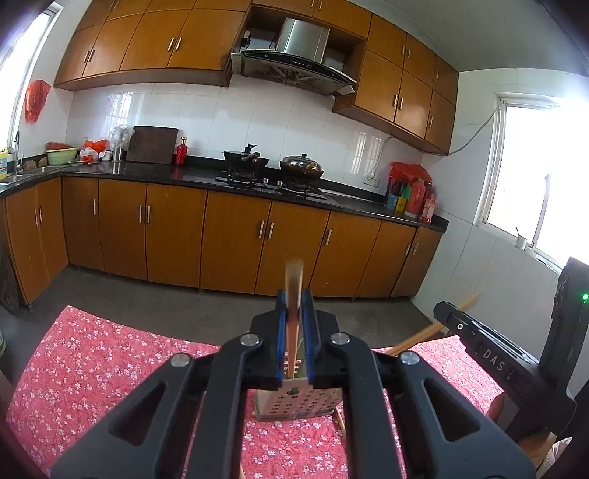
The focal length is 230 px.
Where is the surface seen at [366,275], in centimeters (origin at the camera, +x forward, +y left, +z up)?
(170.9, -57.3, -27.0)

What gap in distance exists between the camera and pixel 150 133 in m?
1.38

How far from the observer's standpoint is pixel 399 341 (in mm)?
1436

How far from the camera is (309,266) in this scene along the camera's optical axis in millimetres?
1556

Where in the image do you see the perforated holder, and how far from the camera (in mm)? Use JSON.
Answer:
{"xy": [296, 405], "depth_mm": 259}

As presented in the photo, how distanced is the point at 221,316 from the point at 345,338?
1.41 meters

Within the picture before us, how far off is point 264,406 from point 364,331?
1433 millimetres

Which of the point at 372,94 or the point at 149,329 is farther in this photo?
the point at 372,94

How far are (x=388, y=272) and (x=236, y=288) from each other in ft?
3.98

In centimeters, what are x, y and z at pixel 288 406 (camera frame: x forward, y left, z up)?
(25.6, 0.7, -23.3)

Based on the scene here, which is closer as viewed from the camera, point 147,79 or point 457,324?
point 457,324

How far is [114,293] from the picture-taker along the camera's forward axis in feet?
3.72

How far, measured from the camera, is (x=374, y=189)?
81.81 inches

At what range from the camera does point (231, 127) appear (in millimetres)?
1589

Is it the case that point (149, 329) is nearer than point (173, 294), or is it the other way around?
point (149, 329)

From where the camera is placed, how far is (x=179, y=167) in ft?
4.78

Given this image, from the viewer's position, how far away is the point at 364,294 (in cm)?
179.7

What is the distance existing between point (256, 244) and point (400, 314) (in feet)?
4.56

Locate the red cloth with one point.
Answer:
(92,369)
